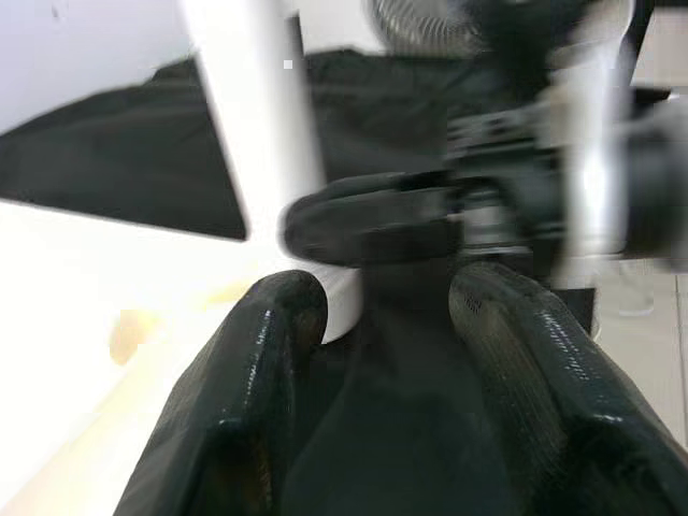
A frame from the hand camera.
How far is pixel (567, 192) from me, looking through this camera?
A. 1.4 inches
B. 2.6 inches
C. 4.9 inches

C. 4.9 inches

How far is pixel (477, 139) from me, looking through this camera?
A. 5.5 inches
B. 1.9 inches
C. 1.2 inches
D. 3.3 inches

A. 5.5 inches

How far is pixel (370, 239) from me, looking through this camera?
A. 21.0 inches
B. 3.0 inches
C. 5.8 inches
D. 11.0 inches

C. 5.8 inches

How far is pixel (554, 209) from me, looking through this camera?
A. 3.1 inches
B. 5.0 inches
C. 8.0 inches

B. 5.0 inches

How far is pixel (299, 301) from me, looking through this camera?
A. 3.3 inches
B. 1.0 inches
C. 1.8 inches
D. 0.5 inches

A. 3.3 inches

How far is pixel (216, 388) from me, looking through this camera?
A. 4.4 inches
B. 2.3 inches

B. 2.3 inches

